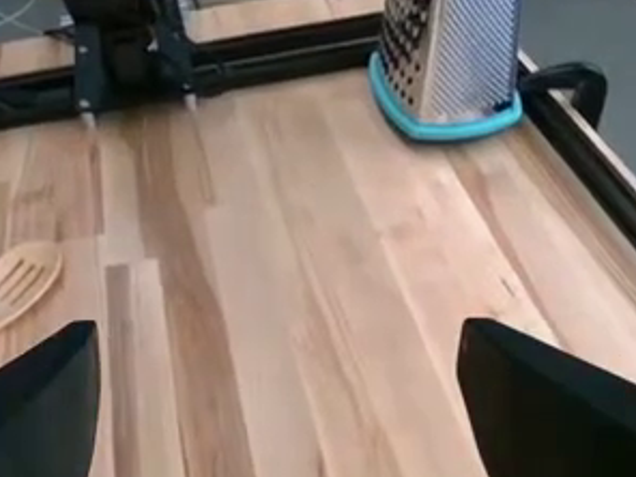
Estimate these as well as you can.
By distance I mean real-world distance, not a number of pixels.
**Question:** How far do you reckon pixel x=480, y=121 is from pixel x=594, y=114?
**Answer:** 126 mm

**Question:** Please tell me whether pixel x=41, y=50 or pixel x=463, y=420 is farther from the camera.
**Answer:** pixel x=41, y=50

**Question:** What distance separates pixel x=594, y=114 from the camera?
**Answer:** 698 mm

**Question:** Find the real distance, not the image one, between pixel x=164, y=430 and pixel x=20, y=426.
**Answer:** 408 mm

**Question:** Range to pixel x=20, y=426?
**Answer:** 69 mm

